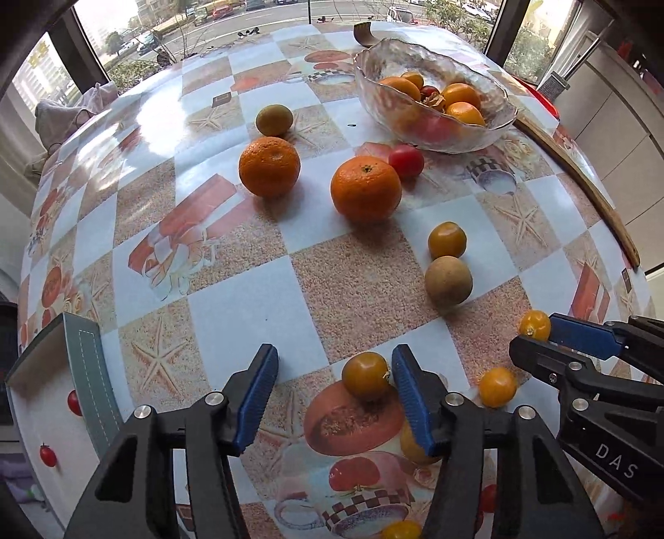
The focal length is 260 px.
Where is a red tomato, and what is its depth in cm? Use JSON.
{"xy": [406, 161], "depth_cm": 13.9}
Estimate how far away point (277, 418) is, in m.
0.114
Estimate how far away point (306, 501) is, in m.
0.100
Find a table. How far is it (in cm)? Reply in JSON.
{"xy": [249, 290], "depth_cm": 13.3}
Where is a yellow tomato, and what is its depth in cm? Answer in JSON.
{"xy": [366, 375], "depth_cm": 10.5}
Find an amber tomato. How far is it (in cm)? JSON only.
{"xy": [447, 239], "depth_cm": 12.4}
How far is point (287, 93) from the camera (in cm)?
18.4
